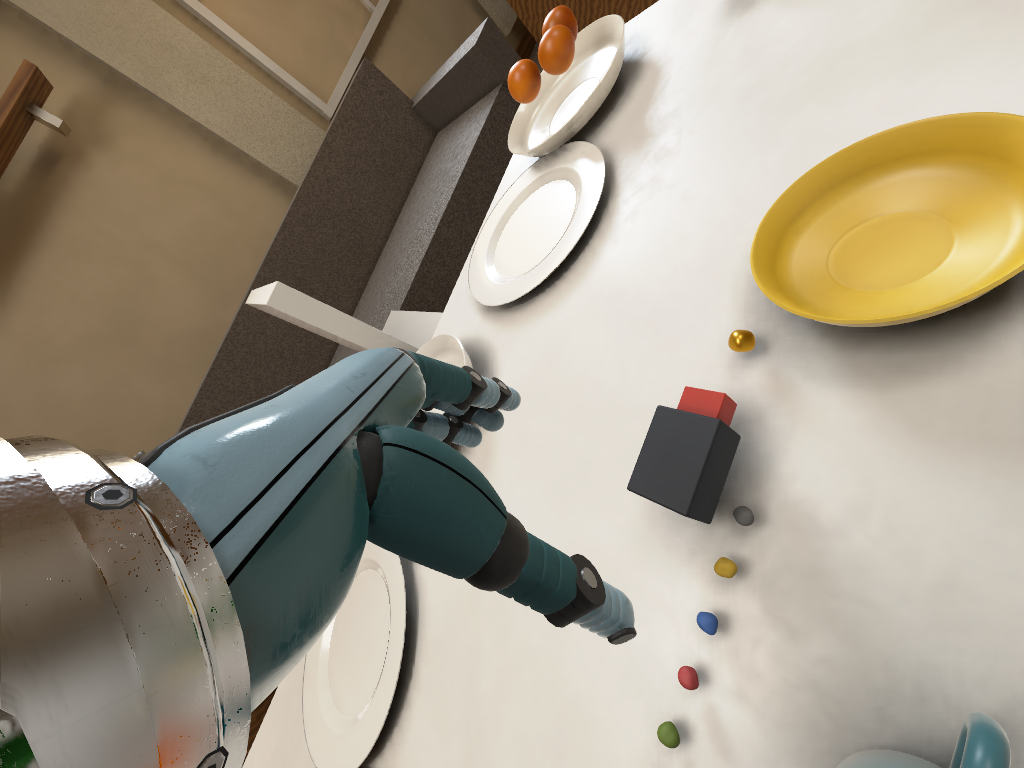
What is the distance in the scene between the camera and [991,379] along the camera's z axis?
0.744 feet

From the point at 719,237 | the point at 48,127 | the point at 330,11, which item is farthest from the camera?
the point at 330,11

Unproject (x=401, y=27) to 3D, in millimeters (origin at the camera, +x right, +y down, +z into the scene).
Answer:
(-762, -2458, 2619)

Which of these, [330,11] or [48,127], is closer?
[48,127]

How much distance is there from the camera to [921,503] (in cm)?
22.9

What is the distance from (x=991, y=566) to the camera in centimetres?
20.3

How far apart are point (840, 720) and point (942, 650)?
68mm

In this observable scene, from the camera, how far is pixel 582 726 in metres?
0.319

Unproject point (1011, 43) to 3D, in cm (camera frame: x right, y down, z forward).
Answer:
(36.6, -24.9, 27.8)

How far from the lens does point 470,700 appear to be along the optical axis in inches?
16.05

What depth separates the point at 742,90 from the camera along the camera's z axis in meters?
0.442

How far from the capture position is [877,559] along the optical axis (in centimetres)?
23.4

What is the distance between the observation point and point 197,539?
46mm

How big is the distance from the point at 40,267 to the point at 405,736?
2762mm

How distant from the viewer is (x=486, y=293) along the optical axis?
66.8cm

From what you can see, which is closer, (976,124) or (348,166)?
(976,124)

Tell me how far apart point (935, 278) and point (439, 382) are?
33.9 cm

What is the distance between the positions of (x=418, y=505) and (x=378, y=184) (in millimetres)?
2567

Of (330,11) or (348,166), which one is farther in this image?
(330,11)

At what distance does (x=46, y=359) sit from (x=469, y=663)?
9.079 feet

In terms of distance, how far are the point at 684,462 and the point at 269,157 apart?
9.083ft

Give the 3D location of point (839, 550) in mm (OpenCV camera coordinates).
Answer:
(213, 108, 247)

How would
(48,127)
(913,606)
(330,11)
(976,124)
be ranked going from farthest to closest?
(330,11)
(48,127)
(976,124)
(913,606)
